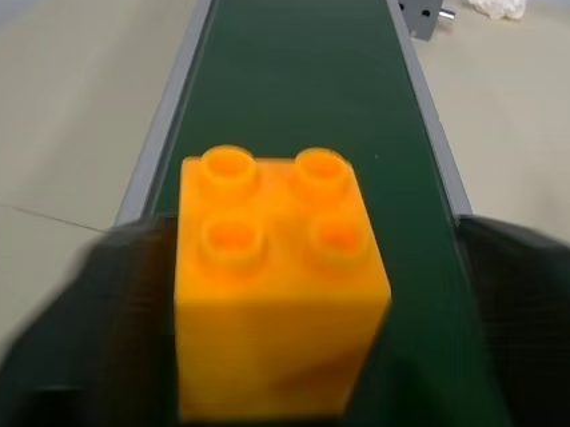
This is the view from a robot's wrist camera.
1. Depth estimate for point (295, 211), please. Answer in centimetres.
Point (295, 211) sits about 8.9 centimeters away.
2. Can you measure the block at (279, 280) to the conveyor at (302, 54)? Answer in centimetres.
Around 12.9 centimeters.
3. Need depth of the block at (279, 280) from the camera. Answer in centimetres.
The block at (279, 280) sits about 7.9 centimeters away.
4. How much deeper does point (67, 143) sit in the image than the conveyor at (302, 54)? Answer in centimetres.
It's 8.1 centimeters deeper.
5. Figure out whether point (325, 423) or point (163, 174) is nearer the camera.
Point (325, 423) is in front.
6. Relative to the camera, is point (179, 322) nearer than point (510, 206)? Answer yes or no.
yes
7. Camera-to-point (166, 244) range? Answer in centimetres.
9.3 centimeters from the camera.
